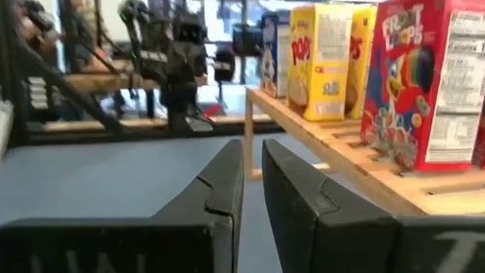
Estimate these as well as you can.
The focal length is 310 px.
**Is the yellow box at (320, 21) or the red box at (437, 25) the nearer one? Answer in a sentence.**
For the yellow box at (320, 21) versus the red box at (437, 25), closer to the camera is the red box.

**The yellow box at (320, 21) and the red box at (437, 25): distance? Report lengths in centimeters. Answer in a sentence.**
Measured point to point, the yellow box at (320, 21) and the red box at (437, 25) are 12.7 centimeters apart.

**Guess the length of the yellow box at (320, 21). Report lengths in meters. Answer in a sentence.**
The longest measurement of the yellow box at (320, 21) is around 0.119 meters.

